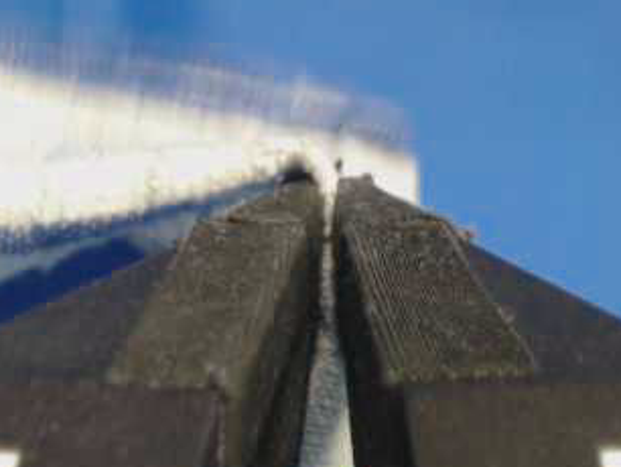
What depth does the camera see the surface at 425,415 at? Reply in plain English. It's roughly 9.1 cm from the lens.
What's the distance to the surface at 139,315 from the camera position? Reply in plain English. Its depth is about 10.8 cm.
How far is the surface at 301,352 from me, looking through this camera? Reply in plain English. Depth: 14.1 cm.
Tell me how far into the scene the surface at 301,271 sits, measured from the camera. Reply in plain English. Somewhere near 13.3 cm.
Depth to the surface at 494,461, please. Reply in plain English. The surface at 494,461 sits about 8.9 cm away.
